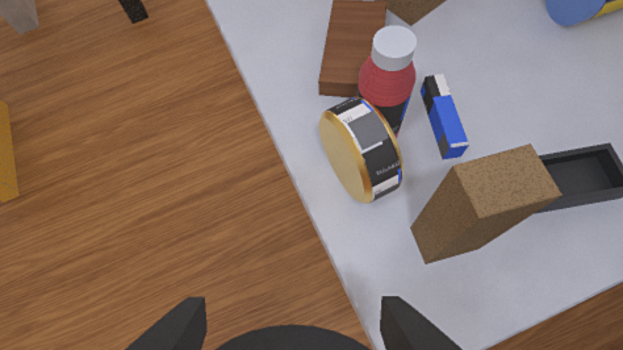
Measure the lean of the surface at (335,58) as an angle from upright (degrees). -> 90
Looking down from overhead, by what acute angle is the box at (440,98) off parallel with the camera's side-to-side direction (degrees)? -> 82
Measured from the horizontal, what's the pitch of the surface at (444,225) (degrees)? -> 90
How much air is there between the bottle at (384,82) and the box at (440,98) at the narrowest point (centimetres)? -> 3
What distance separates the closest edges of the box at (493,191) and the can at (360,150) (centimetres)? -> 3
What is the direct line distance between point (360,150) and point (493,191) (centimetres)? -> 9
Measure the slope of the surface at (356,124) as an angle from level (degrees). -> 2
